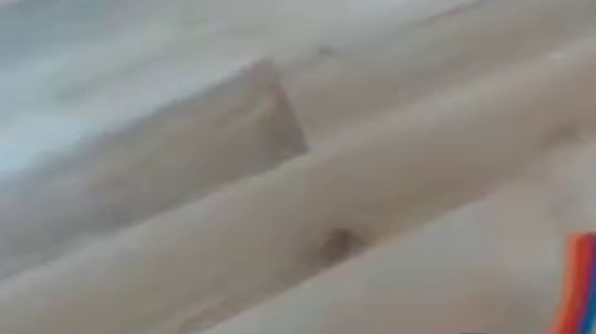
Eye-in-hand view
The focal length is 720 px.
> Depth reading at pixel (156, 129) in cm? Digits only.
26.0
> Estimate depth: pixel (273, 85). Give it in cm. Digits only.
28.4
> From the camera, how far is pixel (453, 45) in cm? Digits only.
32.4
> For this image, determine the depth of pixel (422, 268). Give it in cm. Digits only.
29.8
